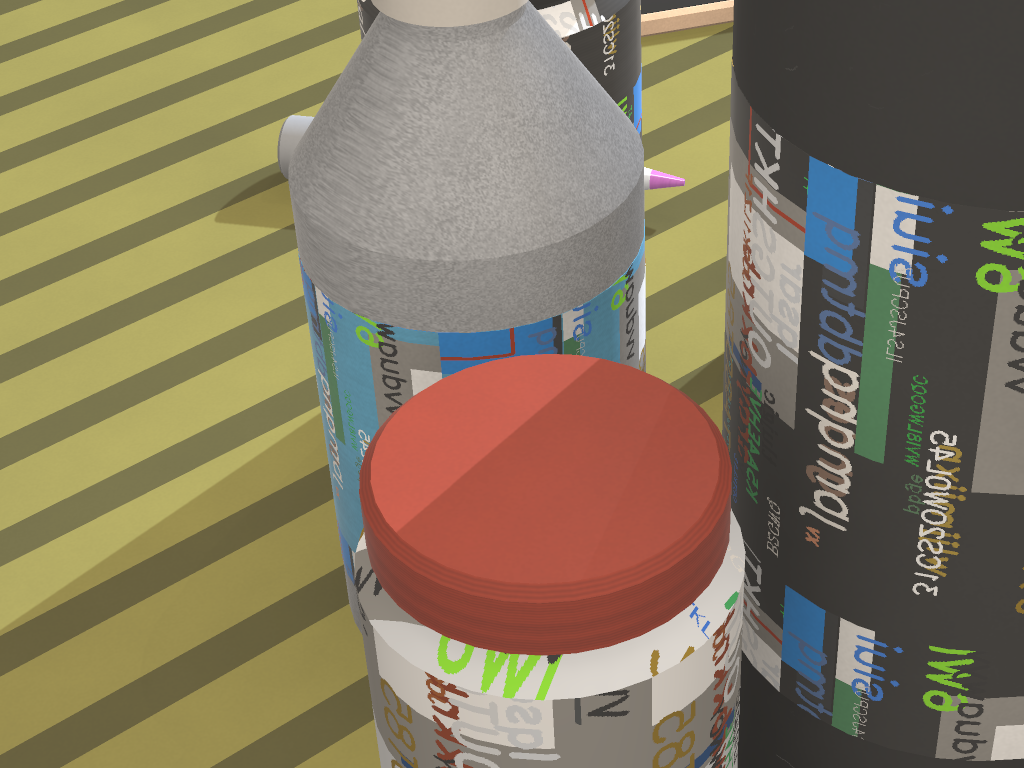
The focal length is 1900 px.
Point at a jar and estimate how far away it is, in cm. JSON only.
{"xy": [551, 573], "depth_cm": 27.9}
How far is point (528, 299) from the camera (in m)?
0.344
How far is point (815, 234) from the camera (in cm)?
28.4
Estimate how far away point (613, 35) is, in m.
0.405
